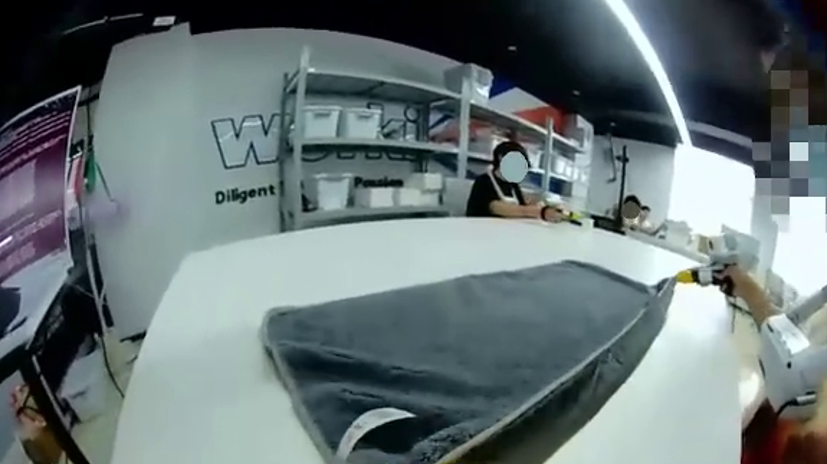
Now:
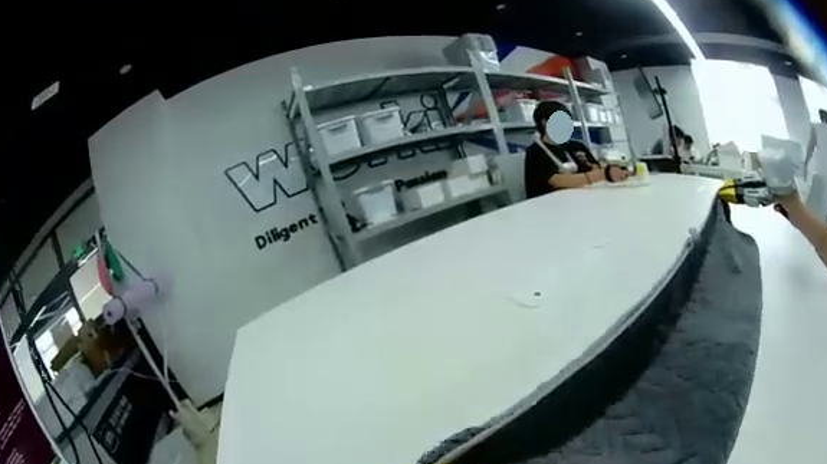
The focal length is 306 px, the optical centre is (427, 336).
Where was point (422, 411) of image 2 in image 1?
[305, 295]
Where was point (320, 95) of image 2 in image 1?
[318, 79]
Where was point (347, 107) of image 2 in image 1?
[337, 97]
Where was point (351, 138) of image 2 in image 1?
[330, 127]
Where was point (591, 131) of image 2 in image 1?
[553, 181]
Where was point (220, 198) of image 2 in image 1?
[199, 146]
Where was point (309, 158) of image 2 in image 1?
[288, 134]
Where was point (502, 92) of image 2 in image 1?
[483, 125]
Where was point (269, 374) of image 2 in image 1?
[209, 276]
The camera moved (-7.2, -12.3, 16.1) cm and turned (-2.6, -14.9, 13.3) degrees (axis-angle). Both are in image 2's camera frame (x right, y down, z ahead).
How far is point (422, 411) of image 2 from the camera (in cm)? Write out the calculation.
In image 1: (305, 295)
Lens distortion: too large to triangulate
Depth ≈ 28.9 cm
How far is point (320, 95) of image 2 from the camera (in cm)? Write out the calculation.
In image 1: (318, 79)
Lens distortion: too large to triangulate
Depth ≈ 155.6 cm
